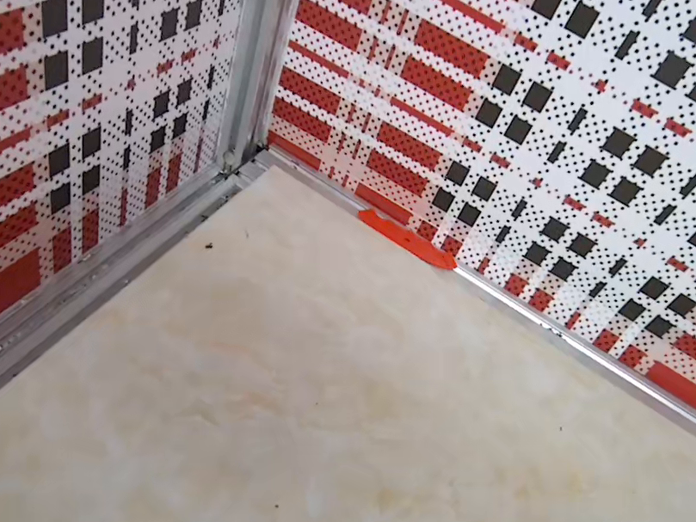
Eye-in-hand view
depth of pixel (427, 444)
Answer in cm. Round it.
Maybe 44 centimeters.
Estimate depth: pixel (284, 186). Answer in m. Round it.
Looks like 0.59 meters.
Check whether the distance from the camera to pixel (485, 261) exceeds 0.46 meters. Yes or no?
yes
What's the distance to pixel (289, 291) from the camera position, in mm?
Looks like 498 millimeters.
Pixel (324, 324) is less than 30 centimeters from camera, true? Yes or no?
no
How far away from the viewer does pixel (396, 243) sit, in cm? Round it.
Somewhere near 58 centimeters.
